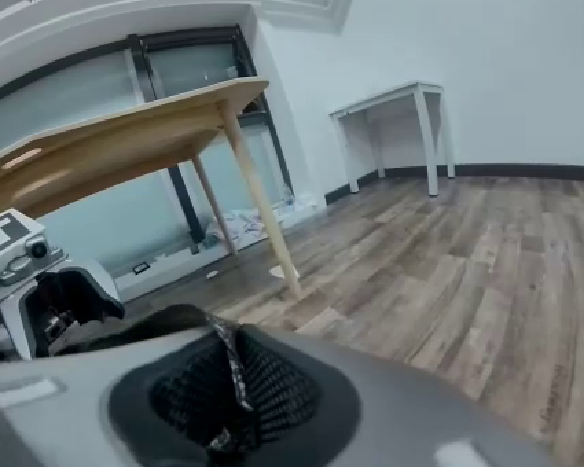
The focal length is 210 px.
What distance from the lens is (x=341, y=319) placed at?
2.142 ft

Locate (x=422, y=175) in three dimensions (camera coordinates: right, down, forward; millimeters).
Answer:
(1313, -551, 1933)

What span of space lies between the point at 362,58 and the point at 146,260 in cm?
277.3

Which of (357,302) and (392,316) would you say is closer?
(392,316)

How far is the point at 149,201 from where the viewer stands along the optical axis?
128.4 centimetres

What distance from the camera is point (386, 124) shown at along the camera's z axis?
6.429 ft

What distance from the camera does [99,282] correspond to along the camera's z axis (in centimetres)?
15.6

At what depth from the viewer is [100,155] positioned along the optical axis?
14.58 inches

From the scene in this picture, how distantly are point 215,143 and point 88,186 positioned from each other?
3.320 ft

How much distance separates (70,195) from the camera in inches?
25.15

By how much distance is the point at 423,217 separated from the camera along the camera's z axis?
1.16m

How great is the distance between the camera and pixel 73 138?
0.959ft

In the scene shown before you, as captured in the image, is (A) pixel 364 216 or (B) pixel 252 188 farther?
(A) pixel 364 216

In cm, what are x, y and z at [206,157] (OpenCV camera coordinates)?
(-65.3, -60.6, 146.1)

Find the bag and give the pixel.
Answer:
(235, 383)

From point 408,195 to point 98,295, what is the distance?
1815 mm

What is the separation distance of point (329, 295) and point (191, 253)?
961 millimetres

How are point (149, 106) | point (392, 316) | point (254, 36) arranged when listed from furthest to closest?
point (254, 36) > point (392, 316) > point (149, 106)
